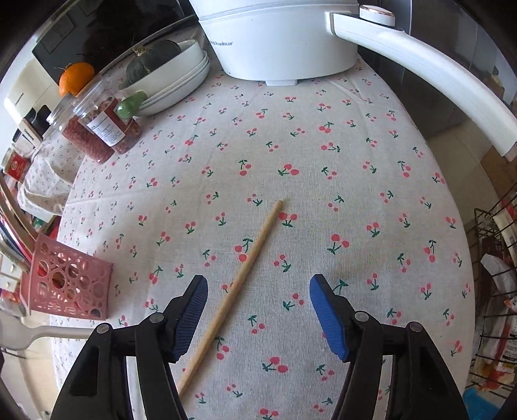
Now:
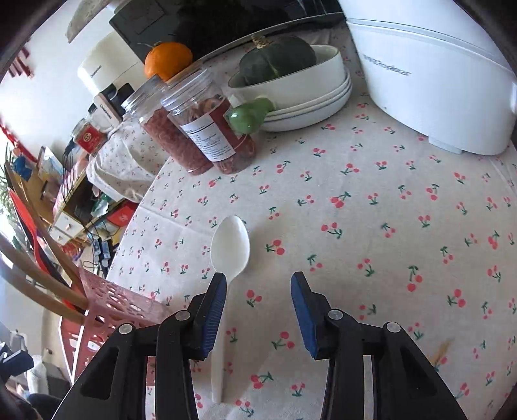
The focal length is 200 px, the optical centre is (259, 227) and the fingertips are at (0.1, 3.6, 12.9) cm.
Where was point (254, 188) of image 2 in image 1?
[139, 154]
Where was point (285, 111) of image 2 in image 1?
[155, 96]
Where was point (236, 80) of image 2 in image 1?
[124, 83]
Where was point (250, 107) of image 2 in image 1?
[130, 99]
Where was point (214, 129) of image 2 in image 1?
[108, 121]
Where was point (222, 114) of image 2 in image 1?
[112, 109]
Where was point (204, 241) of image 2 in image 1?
[111, 201]
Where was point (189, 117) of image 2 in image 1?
[91, 116]
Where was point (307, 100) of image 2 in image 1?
[170, 84]
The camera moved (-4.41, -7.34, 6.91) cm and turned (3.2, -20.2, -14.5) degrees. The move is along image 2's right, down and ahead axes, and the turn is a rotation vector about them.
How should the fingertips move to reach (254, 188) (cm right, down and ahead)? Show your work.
Match in image 1: (139, 154)
Lens distortion: too large to triangulate
Depth ≈ 20.1 cm
Right of the camera = (x - centre x) × depth / focal length = (254 - 259) × 20.1 / 200 = -0.5 cm
Down from the camera = (y - centre y) × depth / focal length = (188 - 227) × 20.1 / 200 = -3.9 cm
From the fingertips = (right, down, depth) - fingertips = (-0.5, -3.9, 20.1) - (0.1, 3.6, 12.9) = (-0.6, -7.5, 7.2) cm
Would the fingertips close on that exact spot? no
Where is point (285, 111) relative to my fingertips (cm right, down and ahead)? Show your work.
Match in image 1: (155, 96)
Lens distortion: too large to triangulate
Depth ≈ 18.1 cm
Right of the camera ≈ 2.6 cm
Down from the camera ≈ -12.0 cm
From the fingertips = (right, down, depth) - fingertips = (2.6, -12.0, 18.1) - (0.1, 3.6, 12.9) = (2.5, -15.6, 5.2) cm
Would the fingertips close on that exact spot? no
